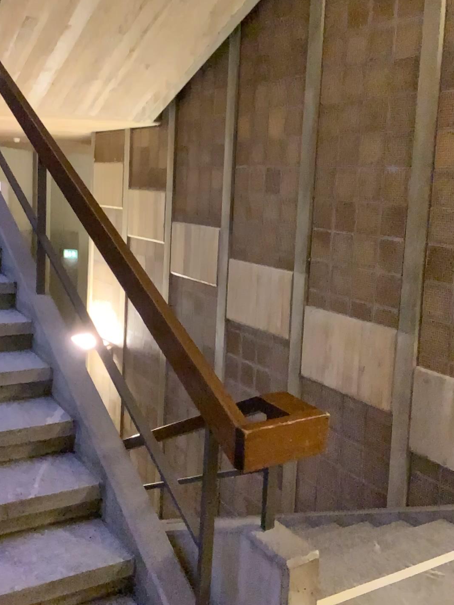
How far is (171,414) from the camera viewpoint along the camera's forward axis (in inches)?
121

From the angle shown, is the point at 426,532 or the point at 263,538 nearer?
the point at 263,538

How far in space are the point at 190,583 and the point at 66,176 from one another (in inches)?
72.2

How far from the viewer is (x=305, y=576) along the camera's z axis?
220cm

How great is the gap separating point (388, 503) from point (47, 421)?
113 inches

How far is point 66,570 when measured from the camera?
2430 millimetres

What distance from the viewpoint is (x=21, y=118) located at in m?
3.56

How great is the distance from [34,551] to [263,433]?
43.0 inches

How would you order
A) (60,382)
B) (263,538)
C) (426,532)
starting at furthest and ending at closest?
(426,532), (60,382), (263,538)

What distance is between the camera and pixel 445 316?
4.40 m

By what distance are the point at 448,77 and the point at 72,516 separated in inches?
134

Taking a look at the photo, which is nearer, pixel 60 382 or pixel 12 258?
pixel 60 382

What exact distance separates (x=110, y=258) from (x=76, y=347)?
56cm

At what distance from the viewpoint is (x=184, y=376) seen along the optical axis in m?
2.19

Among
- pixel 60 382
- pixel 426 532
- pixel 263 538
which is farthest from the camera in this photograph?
pixel 426 532

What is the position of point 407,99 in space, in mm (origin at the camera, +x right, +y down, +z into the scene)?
(1243, -1398, 4558)

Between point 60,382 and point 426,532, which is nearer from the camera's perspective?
point 60,382

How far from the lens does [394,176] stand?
4.72m

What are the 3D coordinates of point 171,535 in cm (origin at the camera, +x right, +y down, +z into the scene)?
(-19, 78, 234)

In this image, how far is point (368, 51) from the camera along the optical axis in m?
4.85

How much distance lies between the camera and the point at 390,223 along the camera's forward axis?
479 cm

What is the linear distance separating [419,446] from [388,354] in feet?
2.33

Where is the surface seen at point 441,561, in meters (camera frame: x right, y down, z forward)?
(0.96, 1.15, 3.10)
